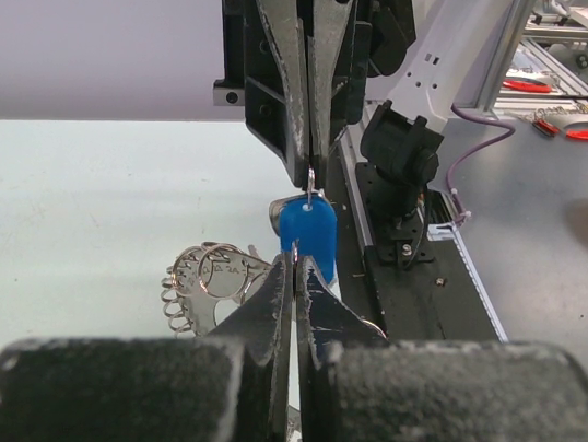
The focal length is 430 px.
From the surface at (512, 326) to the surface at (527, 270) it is 3.8 inches.
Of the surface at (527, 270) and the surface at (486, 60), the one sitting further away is the surface at (486, 60).
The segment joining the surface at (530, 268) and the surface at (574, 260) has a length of 2.6 inches.
